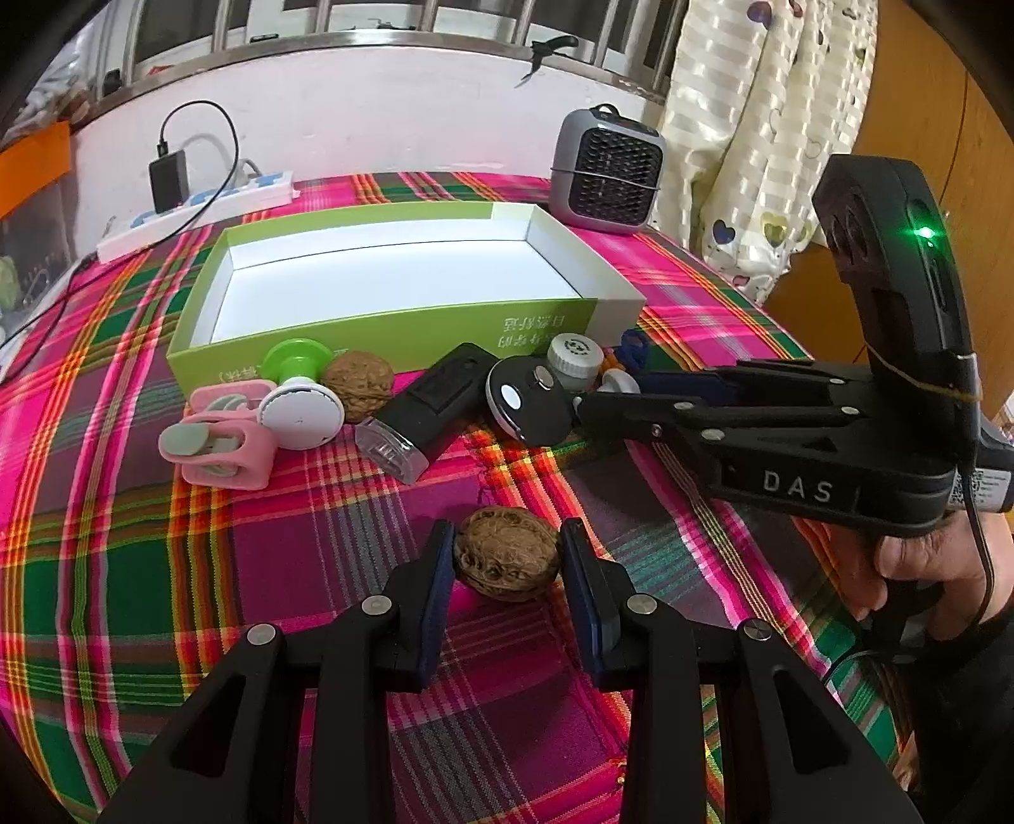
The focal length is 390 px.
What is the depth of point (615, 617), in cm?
7.4
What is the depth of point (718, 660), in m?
0.061
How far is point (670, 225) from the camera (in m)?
0.623
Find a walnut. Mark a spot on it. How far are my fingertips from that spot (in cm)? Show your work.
Where the fingertips would meet: at (505, 532), depth: about 13.1 cm
Walnut: at (507, 553), depth: about 10.1 cm
Ahead = object depth - fingertip depth = 10.1 - 13.1 = -3.0 cm
Right of the fingertips: about 0.1 cm
Down from the fingertips: about -0.2 cm
Straight-line distance = sqrt(ahead^2 + right^2 + down^2) = sqrt((-3.0)^2 + 0.1^2 + (-0.2)^2) = 3.0 cm
